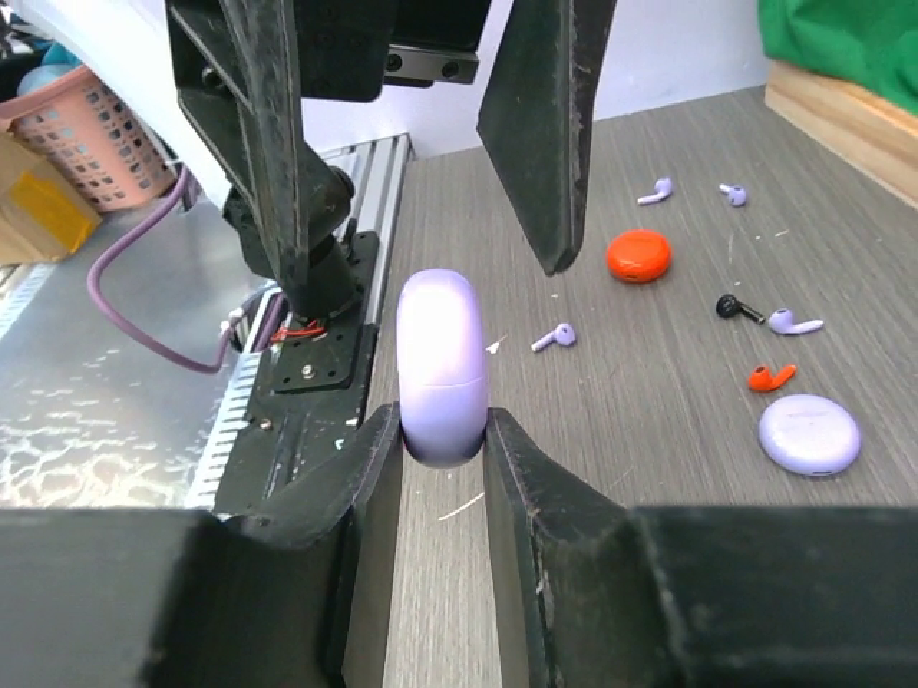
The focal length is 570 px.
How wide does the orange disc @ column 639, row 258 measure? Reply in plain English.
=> To grasp the orange disc @ column 639, row 258, the gripper must open about 4.8 centimeters.
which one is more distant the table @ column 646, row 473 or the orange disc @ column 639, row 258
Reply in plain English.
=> Between the table @ column 646, row 473 and the orange disc @ column 639, row 258, the more distant from the lens is the orange disc.
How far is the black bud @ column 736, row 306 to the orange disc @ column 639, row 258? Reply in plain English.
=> From the black bud @ column 736, row 306 to the orange disc @ column 639, row 258 it is 7.9 centimeters.
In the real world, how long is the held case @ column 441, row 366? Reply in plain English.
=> The longest measurement of the held case @ column 441, row 366 is around 4.5 centimeters.
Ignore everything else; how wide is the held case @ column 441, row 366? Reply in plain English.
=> Edge to edge, the held case @ column 441, row 366 spans 1.9 centimeters.
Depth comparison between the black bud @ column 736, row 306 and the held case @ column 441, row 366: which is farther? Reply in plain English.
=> Comparing the held case @ column 441, row 366 and the black bud @ column 736, row 306, the more distant object is the black bud.
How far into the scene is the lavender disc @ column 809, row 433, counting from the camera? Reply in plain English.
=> From the viewpoint of this photo, the lavender disc @ column 809, row 433 is 30.7 centimeters away.
